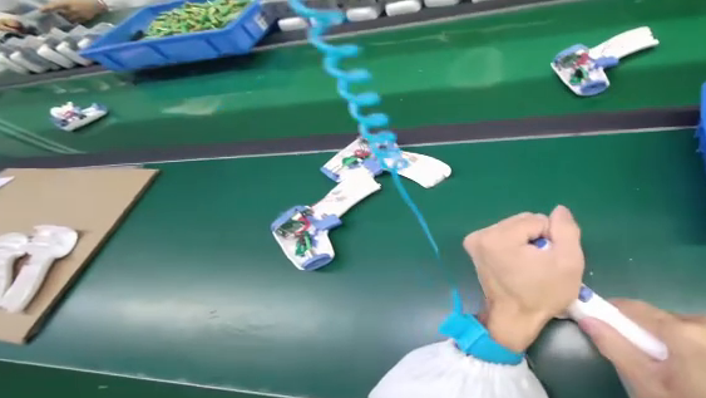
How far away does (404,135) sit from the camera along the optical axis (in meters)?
0.49

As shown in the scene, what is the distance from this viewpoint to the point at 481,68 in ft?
3.43

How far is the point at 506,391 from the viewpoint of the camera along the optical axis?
215mm

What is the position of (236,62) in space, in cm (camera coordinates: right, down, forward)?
(-22.4, -38.0, 92.6)

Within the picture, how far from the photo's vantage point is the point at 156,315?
20.01 inches

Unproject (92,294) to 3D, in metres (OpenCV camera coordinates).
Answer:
(-0.303, 0.157, 0.589)

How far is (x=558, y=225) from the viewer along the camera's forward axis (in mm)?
246

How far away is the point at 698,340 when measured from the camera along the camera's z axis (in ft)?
0.56

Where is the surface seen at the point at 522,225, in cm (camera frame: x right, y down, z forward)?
(11.9, 2.5, 25.5)

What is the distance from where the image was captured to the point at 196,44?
0.82 metres

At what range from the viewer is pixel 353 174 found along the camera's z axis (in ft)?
1.58

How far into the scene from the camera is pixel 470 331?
250 mm
